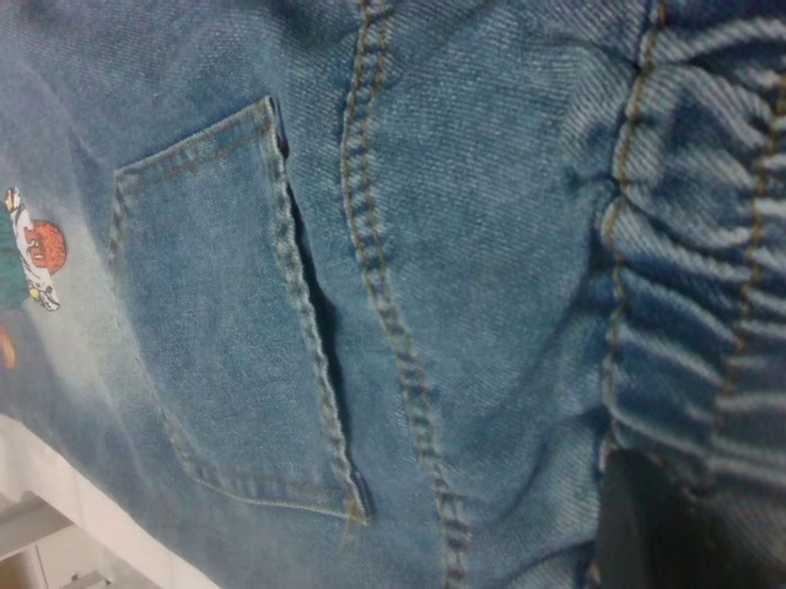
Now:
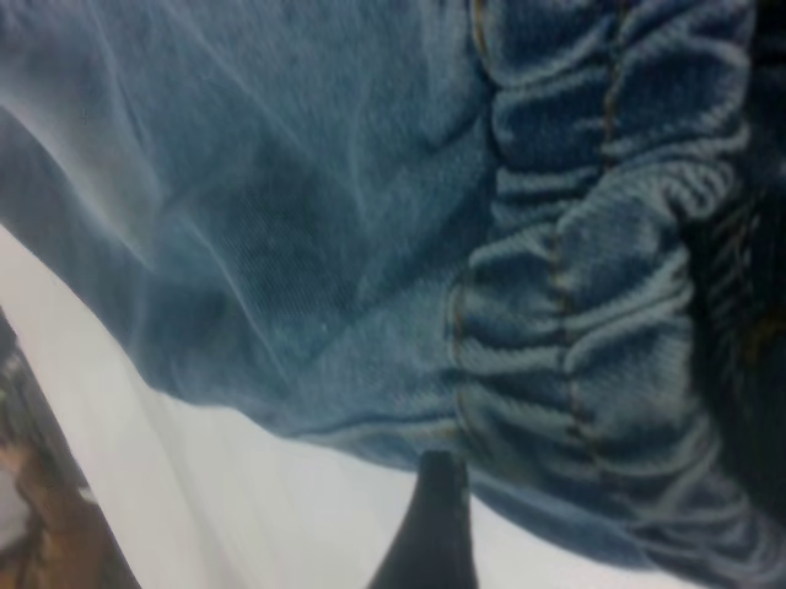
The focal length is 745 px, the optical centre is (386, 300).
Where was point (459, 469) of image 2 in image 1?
on the gripper
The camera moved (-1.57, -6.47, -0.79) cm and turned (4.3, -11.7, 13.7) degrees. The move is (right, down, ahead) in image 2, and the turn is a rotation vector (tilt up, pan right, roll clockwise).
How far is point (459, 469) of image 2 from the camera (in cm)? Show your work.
In image 1: it moves with the camera, so can't triangulate
Depth by eye ≈ 11.5 cm
